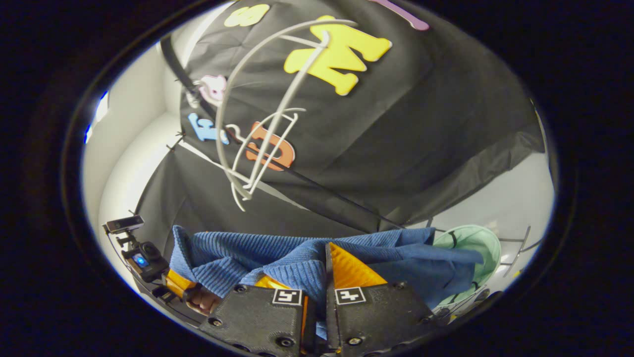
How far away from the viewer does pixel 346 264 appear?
0.11 meters

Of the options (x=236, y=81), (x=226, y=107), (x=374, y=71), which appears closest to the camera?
(x=374, y=71)

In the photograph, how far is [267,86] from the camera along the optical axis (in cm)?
52.5

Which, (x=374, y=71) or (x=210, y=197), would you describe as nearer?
(x=374, y=71)

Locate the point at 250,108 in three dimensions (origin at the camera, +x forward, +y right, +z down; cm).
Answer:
(62.5, -32.4, -39.9)

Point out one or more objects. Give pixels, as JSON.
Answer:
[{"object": "blue sweater", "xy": [296, 258]}, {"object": "green hamper", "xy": [471, 244]}]

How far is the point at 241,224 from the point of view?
938mm

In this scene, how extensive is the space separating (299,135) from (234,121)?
15.31 inches

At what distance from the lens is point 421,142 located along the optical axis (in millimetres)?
572

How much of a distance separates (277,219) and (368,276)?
0.90 meters

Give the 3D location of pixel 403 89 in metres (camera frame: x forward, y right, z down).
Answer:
(0.420, 0.308, -0.381)

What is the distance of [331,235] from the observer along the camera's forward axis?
38.97 inches

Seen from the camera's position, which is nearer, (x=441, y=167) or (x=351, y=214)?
(x=441, y=167)

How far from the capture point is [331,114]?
57.6cm

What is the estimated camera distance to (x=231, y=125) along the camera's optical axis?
72.1cm

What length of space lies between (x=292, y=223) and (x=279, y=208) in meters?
0.13

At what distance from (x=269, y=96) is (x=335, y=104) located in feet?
0.95

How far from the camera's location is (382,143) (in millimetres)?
625
